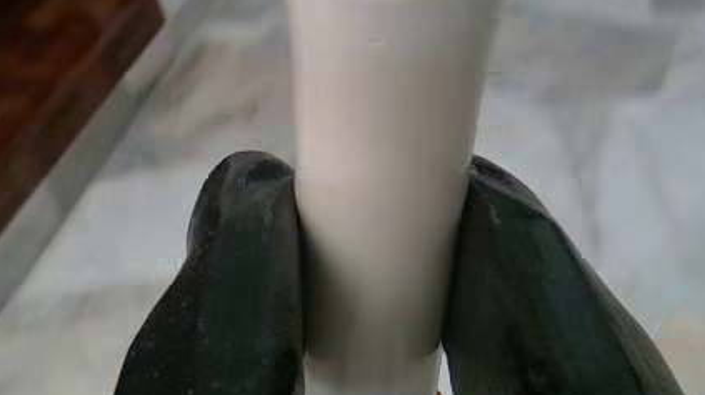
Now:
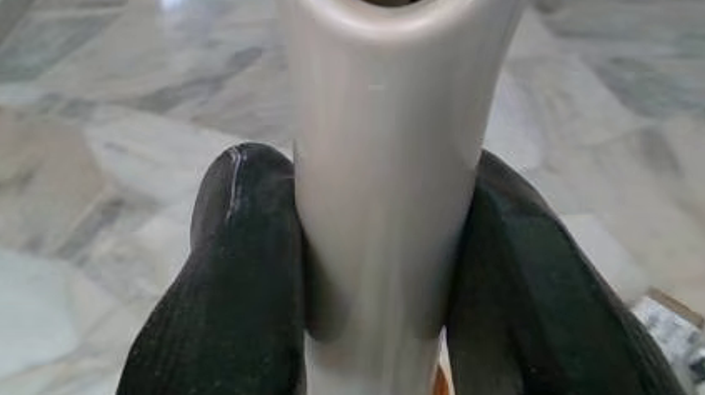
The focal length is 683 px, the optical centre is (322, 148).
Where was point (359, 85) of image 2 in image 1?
moved
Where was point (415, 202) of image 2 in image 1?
moved
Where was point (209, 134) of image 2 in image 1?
hidden
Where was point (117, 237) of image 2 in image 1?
hidden
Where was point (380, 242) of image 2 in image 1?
moved
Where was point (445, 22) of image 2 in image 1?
moved
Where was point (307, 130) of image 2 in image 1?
moved
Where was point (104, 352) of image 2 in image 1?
hidden
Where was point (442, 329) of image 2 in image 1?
on the gripper
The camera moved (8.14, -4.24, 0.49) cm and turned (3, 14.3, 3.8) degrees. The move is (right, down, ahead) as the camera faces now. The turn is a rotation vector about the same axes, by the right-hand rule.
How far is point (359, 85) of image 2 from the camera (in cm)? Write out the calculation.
Match in image 1: it moved, so can't triangulate
Estimated depth ≈ 6.3 cm
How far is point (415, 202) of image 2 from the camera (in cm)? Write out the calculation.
Match in image 1: it moved, so can't triangulate
Estimated depth ≈ 7.2 cm
